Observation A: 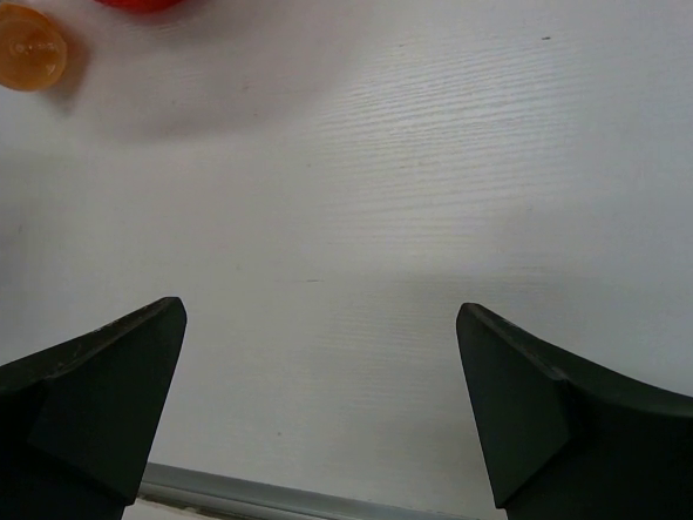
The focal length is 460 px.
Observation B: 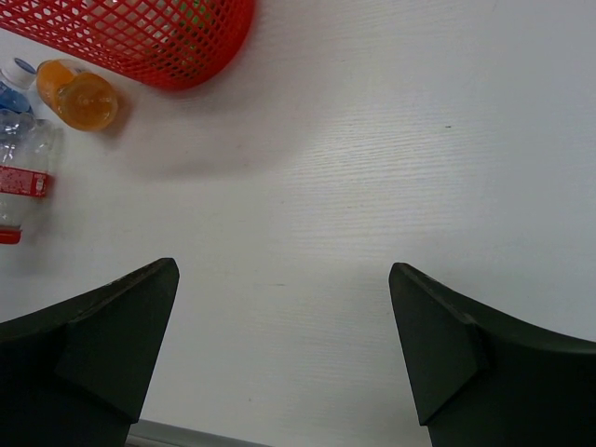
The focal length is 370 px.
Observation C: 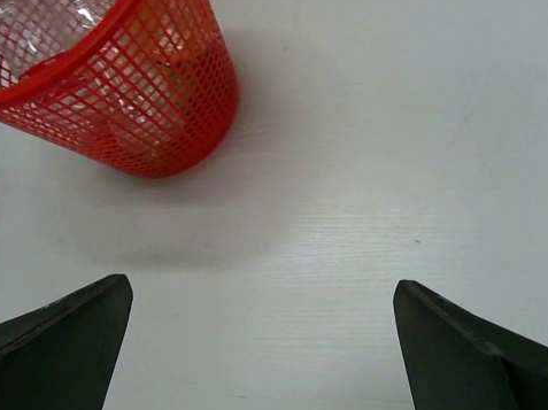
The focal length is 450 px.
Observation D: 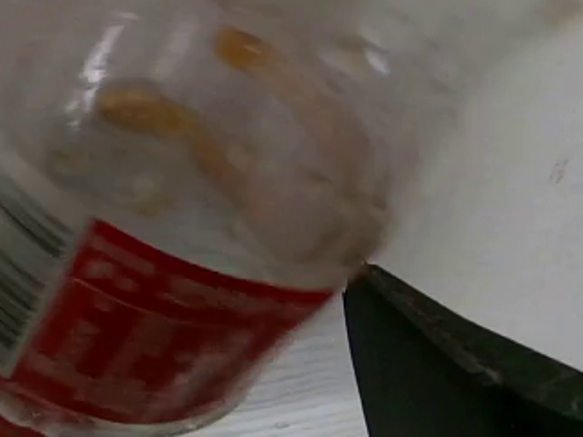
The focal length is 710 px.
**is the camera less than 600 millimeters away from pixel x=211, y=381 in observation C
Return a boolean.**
True

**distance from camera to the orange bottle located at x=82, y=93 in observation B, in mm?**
The depth is 402 millimeters.

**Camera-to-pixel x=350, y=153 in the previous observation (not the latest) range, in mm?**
443 millimeters or so.

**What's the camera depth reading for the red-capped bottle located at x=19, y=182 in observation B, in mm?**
Maybe 451 millimeters.

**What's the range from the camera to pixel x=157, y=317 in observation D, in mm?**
The depth is 95 millimeters.

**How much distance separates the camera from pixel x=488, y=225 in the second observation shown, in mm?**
It's 301 millimeters away.

